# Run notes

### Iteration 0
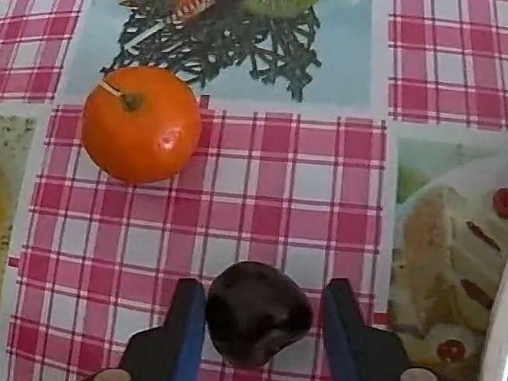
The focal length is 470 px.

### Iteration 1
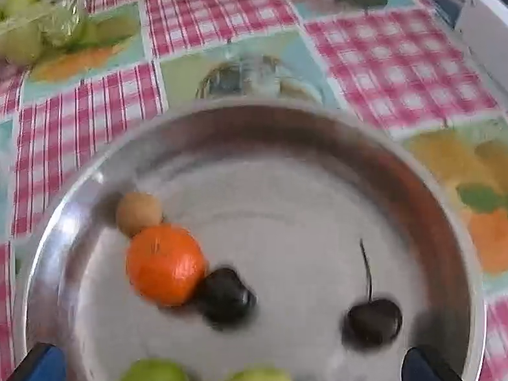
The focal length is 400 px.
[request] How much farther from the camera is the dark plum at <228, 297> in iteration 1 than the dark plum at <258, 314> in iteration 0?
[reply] 68 millimeters.
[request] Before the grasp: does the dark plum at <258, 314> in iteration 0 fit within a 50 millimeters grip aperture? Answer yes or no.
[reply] Yes.
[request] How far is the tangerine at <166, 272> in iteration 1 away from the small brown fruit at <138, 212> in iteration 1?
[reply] 49 millimeters.
